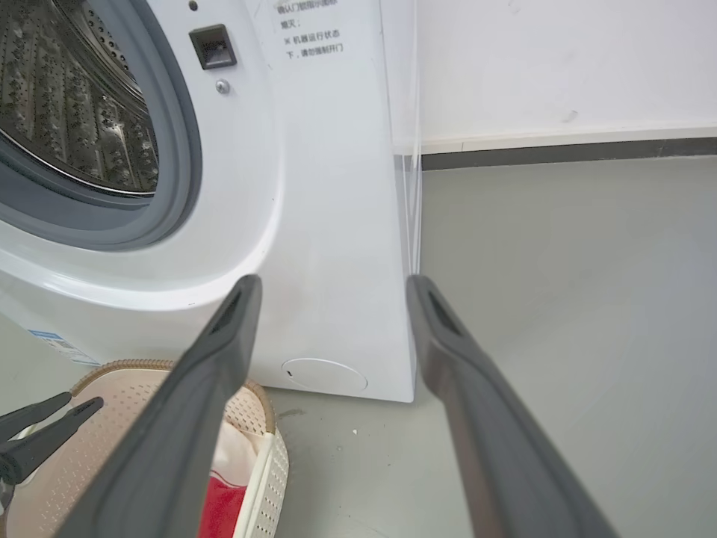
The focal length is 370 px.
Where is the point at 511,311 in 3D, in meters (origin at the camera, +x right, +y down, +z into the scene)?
(0.246, 0.068, 0.616)

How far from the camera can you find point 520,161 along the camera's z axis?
85.5cm

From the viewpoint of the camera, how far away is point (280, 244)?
0.957ft

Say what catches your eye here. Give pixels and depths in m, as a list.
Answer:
- dark skirting board (584, 149): 0.811 m
- white washing machine (314, 186): 0.245 m
- cream basket (127, 368): 0.459 m
- steel drum (37, 96): 0.498 m

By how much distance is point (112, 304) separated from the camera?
41.5cm

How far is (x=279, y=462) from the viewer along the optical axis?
0.39 m

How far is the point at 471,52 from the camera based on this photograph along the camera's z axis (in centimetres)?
70.6

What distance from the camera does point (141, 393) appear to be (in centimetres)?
49.8

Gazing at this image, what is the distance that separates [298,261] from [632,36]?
2.453 feet

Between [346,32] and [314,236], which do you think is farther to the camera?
[314,236]

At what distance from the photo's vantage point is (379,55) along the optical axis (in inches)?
7.15

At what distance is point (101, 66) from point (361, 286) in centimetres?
65.9

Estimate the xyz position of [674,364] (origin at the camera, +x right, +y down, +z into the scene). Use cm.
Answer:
(43.1, 13.0, 52.1)

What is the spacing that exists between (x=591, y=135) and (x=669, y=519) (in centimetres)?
67.9

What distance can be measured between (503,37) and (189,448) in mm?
822

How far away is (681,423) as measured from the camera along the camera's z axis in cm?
47.2

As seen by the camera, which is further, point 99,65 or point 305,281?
point 99,65

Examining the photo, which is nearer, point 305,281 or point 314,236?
point 314,236
